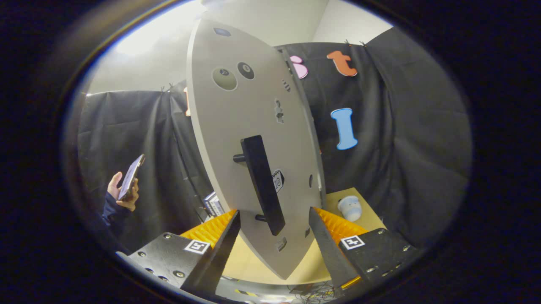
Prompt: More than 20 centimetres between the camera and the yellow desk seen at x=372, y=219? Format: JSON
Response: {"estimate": true}

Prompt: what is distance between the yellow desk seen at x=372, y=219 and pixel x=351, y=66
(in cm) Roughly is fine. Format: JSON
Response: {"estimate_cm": 105}

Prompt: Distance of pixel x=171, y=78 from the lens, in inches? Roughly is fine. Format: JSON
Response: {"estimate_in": 28}

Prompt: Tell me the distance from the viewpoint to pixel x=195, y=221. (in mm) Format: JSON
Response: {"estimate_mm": 861}

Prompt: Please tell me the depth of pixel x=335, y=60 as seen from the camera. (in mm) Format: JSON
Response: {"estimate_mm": 601}

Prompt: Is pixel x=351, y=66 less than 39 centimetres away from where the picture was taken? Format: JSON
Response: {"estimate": false}

